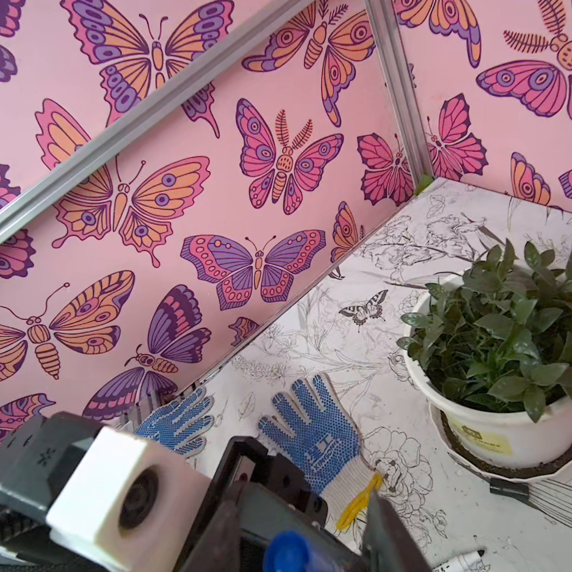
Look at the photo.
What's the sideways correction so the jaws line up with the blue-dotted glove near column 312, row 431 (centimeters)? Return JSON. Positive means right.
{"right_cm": 2.1}
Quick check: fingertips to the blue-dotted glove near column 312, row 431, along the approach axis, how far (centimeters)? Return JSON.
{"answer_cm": 32.9}
